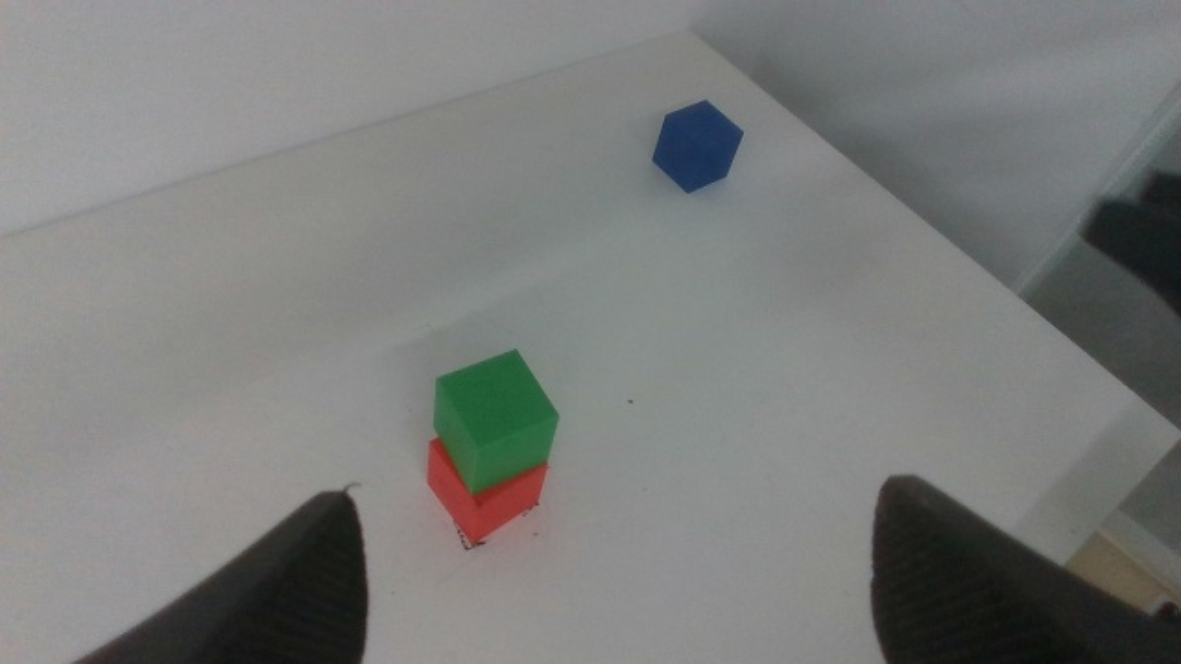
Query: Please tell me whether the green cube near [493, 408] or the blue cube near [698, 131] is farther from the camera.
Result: the blue cube
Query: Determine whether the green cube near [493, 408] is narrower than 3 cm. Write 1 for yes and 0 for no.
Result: 0
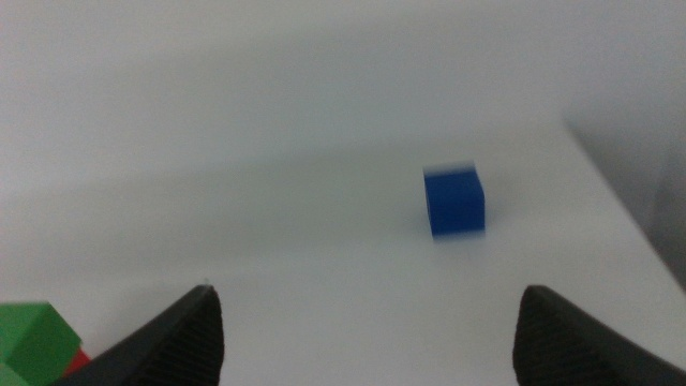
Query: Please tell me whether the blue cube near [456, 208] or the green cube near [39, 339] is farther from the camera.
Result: the blue cube
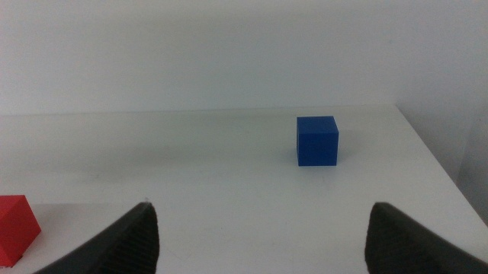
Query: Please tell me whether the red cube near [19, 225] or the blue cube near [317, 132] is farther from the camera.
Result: the blue cube
